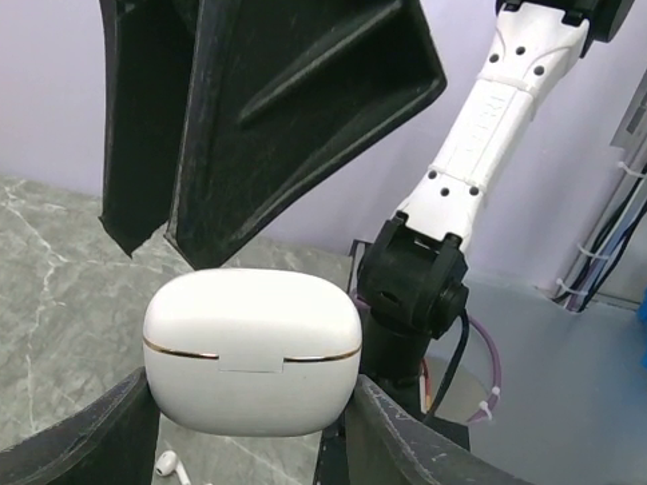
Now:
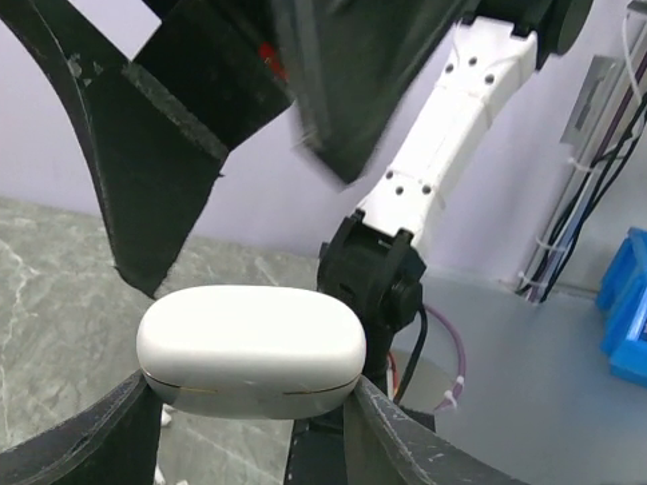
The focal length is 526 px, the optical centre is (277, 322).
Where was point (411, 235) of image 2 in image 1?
[459, 240]
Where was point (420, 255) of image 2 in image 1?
[466, 261]
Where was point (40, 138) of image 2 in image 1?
[73, 123]
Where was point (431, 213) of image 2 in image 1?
[477, 215]
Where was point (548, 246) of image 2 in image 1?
[591, 253]
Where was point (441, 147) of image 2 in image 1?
[493, 147]
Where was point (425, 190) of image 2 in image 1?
[473, 191]
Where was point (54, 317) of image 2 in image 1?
[81, 307]
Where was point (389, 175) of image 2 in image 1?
[432, 175]
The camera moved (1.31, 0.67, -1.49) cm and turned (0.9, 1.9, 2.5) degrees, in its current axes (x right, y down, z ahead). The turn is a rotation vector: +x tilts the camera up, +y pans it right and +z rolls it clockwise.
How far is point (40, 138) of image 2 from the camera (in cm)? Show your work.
In image 1: (73, 123)
Lens distortion: small
Without the rotation = (73, 123) rotated by (-0.9, -1.9, -2.5) degrees = (45, 139)
Parallax in x = 45 - 40 = 5 px, too small to triangulate
Depth by eye ≈ 74.4 cm
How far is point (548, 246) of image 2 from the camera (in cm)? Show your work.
In image 1: (591, 253)
Lens distortion: small
Without the rotation = (591, 253) rotated by (-0.9, -1.9, -2.5) degrees = (564, 250)
Parallax in x = 564 - 548 = 16 px
Pixels from centre = 564 - 277 = 287 px
Depth = (focal length · move right - pixels from centre · move ahead) / parallax = (526 · 1.31 - 287 · (-1.49)) / 16 = (689.06 - (-427.63)) / 16 = 1116.69 / 16 = 69.8 cm
